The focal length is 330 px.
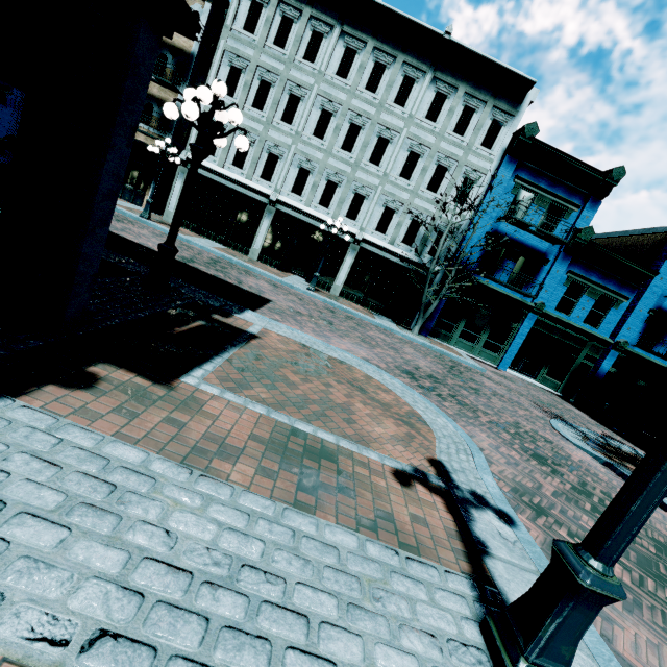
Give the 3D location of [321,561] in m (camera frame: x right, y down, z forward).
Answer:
(-0.08, 1.53, 2.24)

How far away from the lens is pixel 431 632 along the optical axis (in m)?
2.09

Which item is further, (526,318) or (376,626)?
(526,318)

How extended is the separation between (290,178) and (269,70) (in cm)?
511

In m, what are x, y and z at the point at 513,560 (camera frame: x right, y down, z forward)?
(1.68, 2.12, 3.12)

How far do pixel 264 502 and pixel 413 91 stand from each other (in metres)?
20.2

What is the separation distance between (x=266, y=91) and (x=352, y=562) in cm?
2059

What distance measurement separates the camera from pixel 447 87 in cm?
1670

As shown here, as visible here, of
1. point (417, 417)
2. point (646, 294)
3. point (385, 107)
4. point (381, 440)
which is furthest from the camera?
point (646, 294)

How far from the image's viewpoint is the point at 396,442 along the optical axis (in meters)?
4.47

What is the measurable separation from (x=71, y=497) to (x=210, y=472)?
0.88 meters

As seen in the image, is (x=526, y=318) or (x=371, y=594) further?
(x=526, y=318)

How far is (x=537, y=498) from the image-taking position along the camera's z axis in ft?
16.3

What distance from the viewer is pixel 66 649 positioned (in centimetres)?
135

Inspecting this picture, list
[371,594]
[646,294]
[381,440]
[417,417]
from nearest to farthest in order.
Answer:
[371,594]
[381,440]
[417,417]
[646,294]

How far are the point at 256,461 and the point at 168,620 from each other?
1386 millimetres

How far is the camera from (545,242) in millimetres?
17875

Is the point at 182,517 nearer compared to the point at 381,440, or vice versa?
the point at 182,517

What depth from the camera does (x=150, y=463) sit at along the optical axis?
94.7 inches

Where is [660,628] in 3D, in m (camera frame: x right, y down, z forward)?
(3.25, 2.94, 3.32)

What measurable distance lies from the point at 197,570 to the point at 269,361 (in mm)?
3549

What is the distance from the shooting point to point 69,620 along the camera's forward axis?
144 cm

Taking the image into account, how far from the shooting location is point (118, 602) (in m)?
1.56
